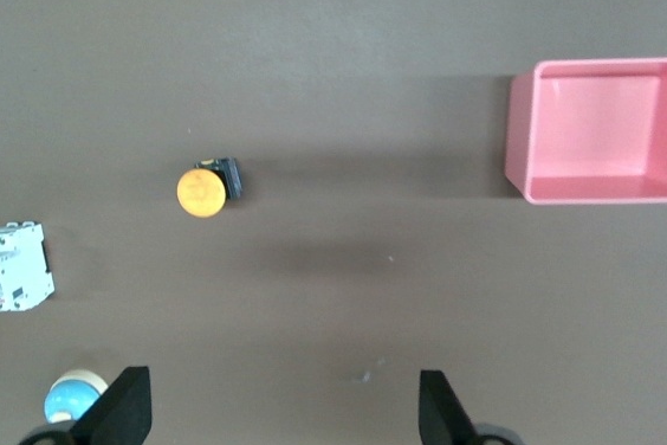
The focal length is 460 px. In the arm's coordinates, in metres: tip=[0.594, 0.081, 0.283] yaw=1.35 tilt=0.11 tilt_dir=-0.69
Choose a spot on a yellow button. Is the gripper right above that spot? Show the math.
Yellow button: at (200, 186)
Spot straight below the gripper: (320, 212)
Offset right in the image ≈ -0.092 m
Offset up in the image ≈ 0.039 m
Image right, in the arm's axes = (cos(yaw), sin(yaw)) = (cos(1.35), sin(1.35)) = (0.219, 0.976)
Image up, in the arm's axes = (-sin(yaw), cos(yaw)) = (-0.976, 0.219)
Move = offset right * image right + offset up * image up = -0.092 * (0.219, 0.976) + 0.039 * (-0.976, 0.219) = (-0.058, -0.081) m
New position = tip + move = (0.594, 0.081) + (-0.058, -0.081) = (0.536, 0.000) m
Distance to move = sqrt((-0.058)^2 + (-0.081)^2) = 0.100 m
Lined up (within 0.02 m)? 0.100 >= 0.02, so no
